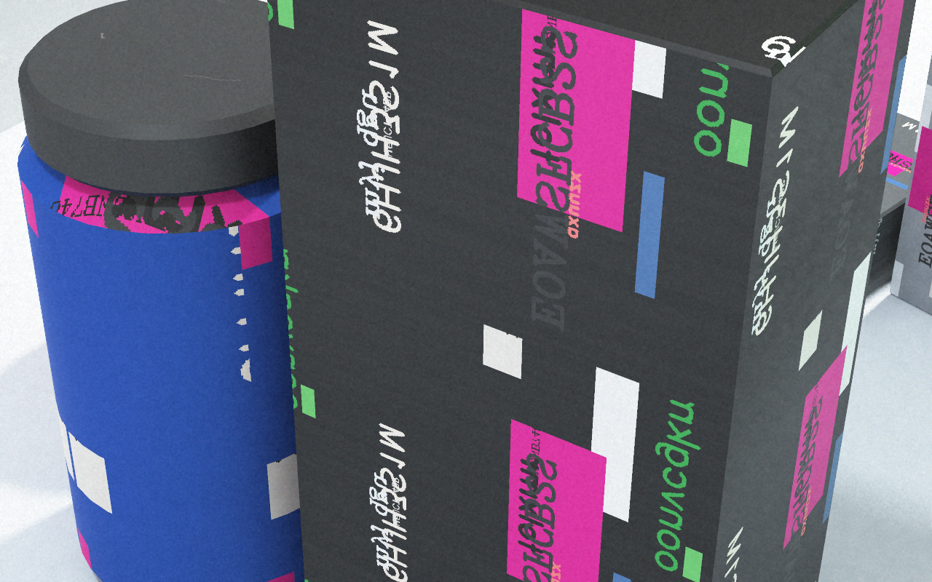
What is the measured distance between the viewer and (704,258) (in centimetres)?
24.8

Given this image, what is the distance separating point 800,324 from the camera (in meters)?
0.28

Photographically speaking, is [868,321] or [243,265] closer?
[243,265]

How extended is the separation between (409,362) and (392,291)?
0.046 ft

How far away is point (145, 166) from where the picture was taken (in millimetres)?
305

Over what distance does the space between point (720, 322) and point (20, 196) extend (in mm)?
320

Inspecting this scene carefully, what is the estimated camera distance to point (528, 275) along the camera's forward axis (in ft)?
0.88

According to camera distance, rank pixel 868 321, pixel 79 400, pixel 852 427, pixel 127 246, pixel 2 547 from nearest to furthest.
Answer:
pixel 127 246, pixel 79 400, pixel 2 547, pixel 852 427, pixel 868 321

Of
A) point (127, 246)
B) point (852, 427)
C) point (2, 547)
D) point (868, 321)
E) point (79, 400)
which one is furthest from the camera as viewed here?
point (868, 321)

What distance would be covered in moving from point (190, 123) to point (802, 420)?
0.394ft

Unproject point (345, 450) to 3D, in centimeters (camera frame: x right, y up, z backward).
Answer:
(-2.2, -3.0, -31.6)

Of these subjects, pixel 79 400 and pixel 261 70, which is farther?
pixel 79 400

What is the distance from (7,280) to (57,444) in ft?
0.26

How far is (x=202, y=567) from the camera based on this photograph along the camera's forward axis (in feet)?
1.17

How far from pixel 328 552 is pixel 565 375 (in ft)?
0.27

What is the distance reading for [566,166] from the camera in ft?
0.83

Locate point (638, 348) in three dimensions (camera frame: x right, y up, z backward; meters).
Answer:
(0.027, -0.009, -0.264)

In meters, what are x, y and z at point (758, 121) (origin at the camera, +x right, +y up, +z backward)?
(0.040, 0.023, -0.232)

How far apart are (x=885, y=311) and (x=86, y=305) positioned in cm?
23.9

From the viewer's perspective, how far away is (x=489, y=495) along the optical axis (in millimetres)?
300

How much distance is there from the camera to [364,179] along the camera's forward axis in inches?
11.00

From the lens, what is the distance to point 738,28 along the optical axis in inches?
9.38

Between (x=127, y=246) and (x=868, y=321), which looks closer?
(x=127, y=246)
